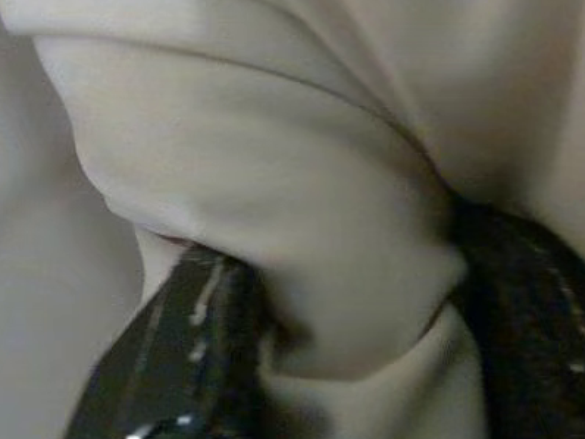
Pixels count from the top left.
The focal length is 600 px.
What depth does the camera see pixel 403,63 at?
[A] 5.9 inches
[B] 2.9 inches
[B]

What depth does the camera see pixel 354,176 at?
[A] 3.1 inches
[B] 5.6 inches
[A]

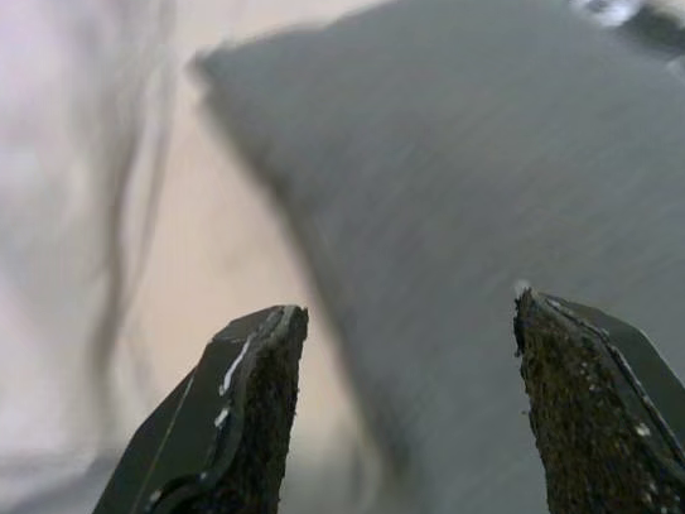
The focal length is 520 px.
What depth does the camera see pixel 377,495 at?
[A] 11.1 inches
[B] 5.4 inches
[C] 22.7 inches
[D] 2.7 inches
[A]

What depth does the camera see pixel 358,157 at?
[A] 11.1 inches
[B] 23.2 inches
[A]

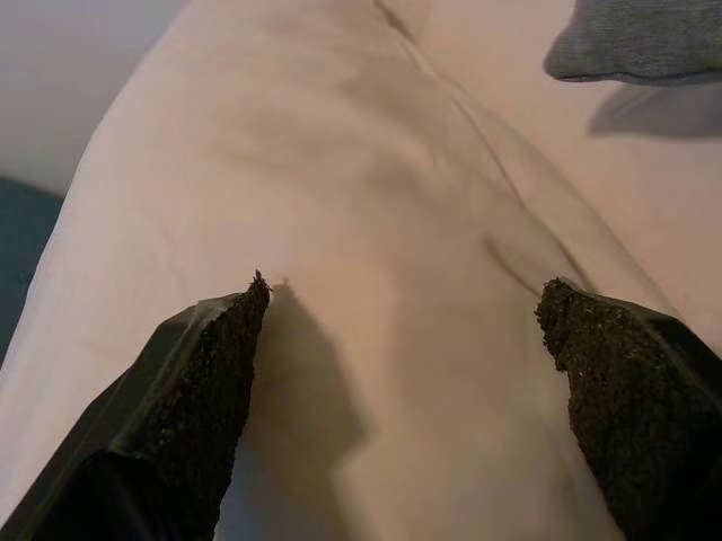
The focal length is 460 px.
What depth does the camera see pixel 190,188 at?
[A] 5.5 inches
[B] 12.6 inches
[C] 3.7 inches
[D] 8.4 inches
[A]

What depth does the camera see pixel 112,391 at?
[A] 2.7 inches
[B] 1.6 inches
[A]

